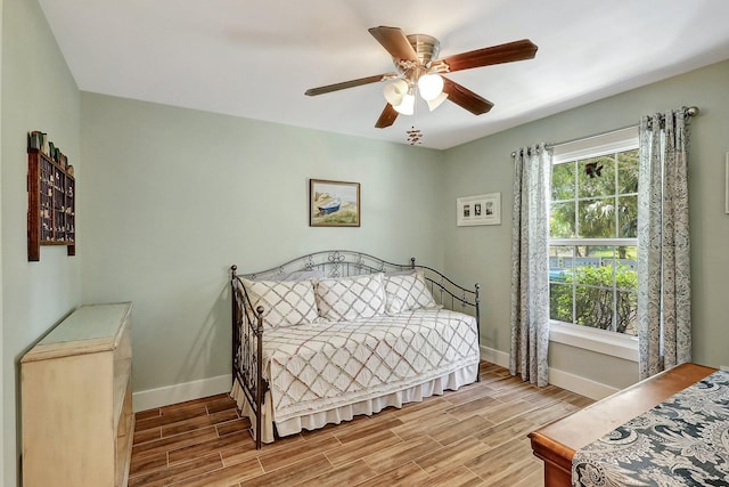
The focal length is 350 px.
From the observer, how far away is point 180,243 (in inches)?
114

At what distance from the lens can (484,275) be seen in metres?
3.84

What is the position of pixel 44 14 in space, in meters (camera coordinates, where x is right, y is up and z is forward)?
(-1.58, 1.13, 1.72)

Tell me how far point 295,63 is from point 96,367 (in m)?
1.95

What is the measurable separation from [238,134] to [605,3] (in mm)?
2718

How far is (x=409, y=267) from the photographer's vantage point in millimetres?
4109

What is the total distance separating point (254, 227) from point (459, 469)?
2451 millimetres

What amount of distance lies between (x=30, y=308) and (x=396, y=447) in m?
2.09

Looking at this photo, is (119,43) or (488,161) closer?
(119,43)

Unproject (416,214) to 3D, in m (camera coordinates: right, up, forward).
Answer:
(0.62, 0.34, 4.21)

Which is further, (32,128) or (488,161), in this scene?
(488,161)

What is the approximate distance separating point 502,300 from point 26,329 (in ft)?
11.8

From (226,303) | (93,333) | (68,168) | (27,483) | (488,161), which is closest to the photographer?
(27,483)

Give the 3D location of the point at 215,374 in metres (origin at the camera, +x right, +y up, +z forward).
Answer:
(-1.30, -1.15, 3.06)

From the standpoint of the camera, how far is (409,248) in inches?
163

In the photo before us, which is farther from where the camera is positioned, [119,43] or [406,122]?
[406,122]

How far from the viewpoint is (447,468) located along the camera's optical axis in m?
2.06

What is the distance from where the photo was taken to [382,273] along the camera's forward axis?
3.76m

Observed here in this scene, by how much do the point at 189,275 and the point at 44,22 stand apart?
5.99 ft

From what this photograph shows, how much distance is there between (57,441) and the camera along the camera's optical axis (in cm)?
146

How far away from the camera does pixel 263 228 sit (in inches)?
129

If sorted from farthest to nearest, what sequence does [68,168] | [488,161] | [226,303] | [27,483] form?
[488,161]
[226,303]
[68,168]
[27,483]

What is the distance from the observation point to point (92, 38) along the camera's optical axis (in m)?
1.94
